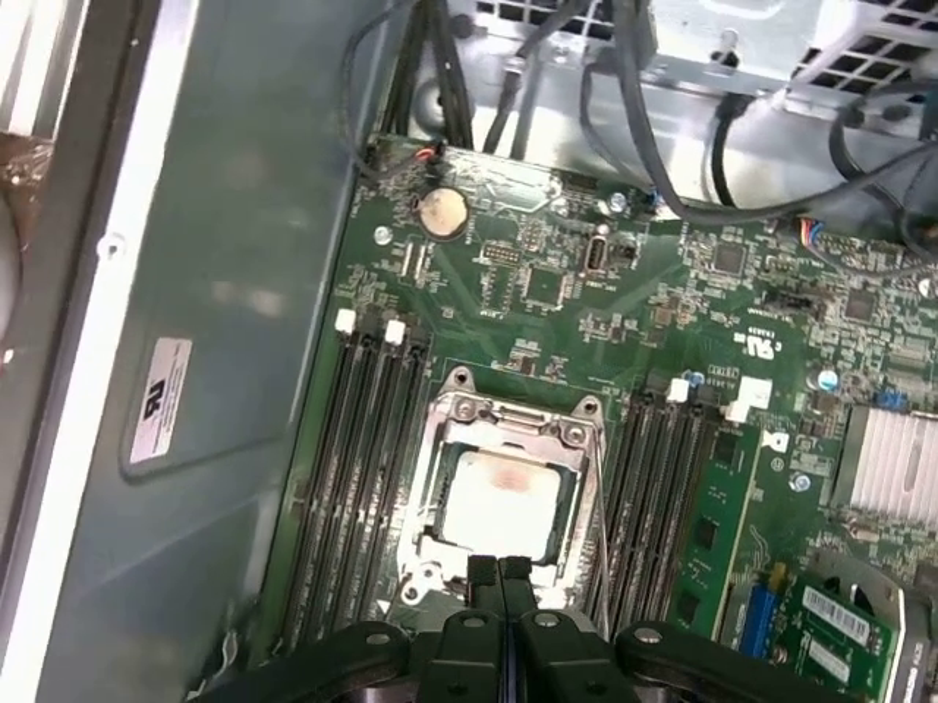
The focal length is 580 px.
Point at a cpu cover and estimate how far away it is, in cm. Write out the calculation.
Pixel: (516, 425)
Endpoints: (413, 480), (591, 517)
Apparent size = √((591 - 413)² + (517 - 480)²) = 182 px
Physical size ≈ 7.6 cm
Distance = focal length · physical size / apparent size = 580 · 7.6 / 182 = 24.2 cm
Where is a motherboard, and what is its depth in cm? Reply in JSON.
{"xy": [544, 280], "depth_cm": 24.7}
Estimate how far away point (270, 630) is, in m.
0.24
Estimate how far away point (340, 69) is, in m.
0.21
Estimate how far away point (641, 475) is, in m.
0.24
